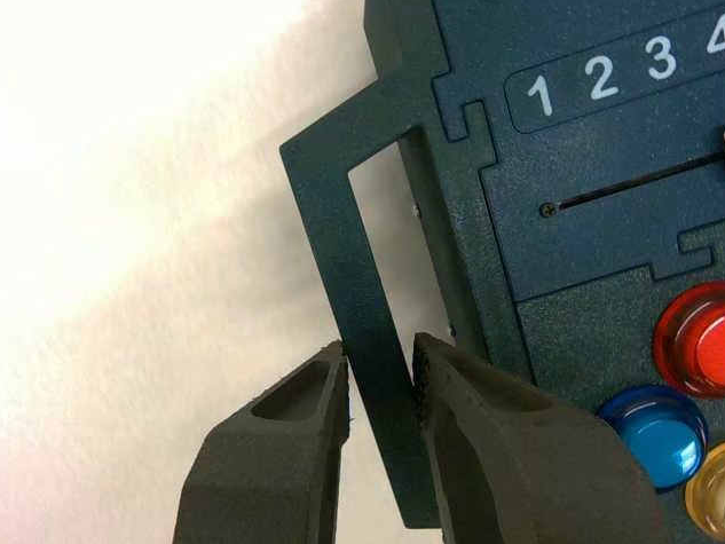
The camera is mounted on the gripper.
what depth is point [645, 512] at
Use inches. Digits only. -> 2.8
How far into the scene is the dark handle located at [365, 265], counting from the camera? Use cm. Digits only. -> 12.7
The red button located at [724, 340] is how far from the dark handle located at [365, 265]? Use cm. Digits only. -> 9.2
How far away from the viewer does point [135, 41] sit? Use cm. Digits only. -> 20.1
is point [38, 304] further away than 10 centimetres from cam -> Yes.
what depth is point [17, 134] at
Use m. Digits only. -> 0.207
